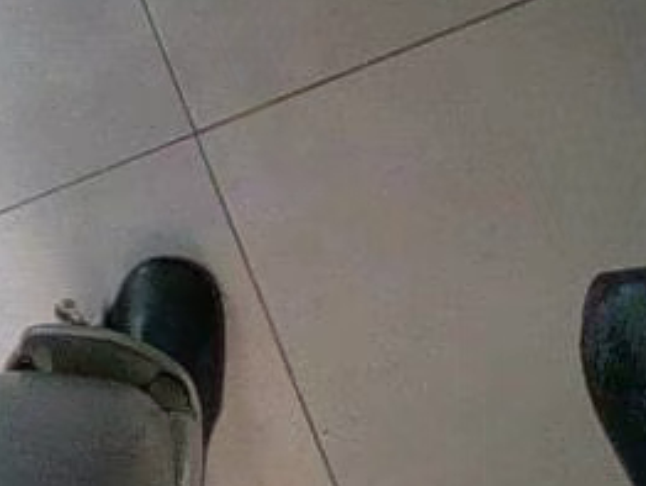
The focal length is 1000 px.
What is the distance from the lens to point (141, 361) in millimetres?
320

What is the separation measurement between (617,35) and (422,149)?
0.466 ft

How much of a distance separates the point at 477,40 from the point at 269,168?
153 mm

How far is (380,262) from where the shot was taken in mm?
635

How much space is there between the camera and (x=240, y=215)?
628 mm

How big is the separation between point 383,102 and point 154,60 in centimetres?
14.7

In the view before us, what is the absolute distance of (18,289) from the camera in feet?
2.036

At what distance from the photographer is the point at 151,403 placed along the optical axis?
29.7 cm

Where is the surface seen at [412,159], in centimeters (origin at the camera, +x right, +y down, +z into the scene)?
(5.5, -5.3, 63.5)

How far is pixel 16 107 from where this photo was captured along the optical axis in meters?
0.617

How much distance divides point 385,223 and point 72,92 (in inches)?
8.42

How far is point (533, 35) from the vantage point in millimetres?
641

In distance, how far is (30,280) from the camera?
621mm

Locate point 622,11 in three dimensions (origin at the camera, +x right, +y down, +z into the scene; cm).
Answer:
(18.6, -14.6, 64.7)

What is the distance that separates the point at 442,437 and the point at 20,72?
350 millimetres

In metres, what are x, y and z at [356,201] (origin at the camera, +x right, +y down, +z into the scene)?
(0.019, -0.027, 0.633)

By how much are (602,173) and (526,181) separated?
0.048 m

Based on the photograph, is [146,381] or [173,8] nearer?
[146,381]

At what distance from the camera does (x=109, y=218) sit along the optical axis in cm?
62.3
